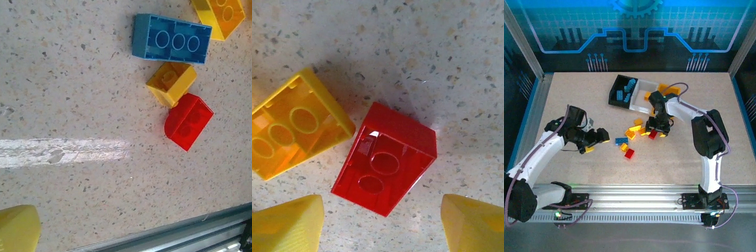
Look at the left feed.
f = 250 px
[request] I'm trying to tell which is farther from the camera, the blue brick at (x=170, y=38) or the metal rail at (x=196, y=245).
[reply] metal rail
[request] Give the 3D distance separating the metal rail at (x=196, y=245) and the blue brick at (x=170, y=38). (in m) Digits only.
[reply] 0.316
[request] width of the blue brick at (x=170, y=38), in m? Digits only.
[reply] 0.031
